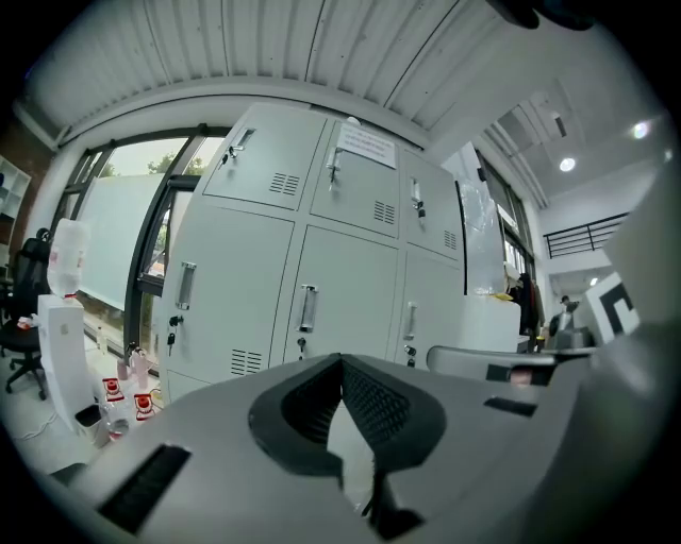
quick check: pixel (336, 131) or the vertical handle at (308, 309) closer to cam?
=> Closer: the vertical handle at (308, 309)
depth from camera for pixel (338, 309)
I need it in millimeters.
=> It's about 387 millimetres away.
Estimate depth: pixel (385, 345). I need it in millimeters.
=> Pixel (385, 345) sits about 409 millimetres away.
